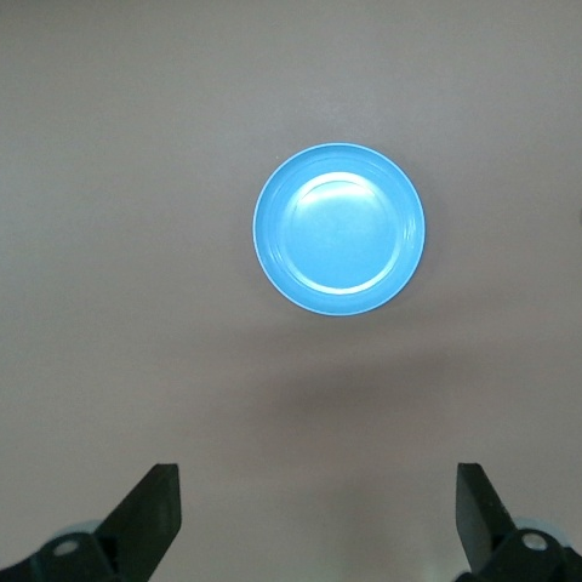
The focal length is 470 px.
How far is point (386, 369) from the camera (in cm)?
59.2
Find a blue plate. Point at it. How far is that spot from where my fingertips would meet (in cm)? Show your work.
Where the fingertips would meet: at (319, 474), depth ≈ 16.4 cm
Blue plate: at (338, 215), depth ≈ 55.4 cm
Forward = object depth - fingertip depth = 55.4 - 16.4 = 39.0 cm
Right of the fingertips ≈ -0.2 cm
Down from the fingertips ≈ -15.8 cm
Total distance = sqrt(forward^2 + right^2 + down^2) = sqrt(39.0^2 + (-0.2)^2 + (-15.8)^2) = 42.1 cm
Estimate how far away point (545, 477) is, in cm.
61.8
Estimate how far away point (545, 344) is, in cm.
58.7
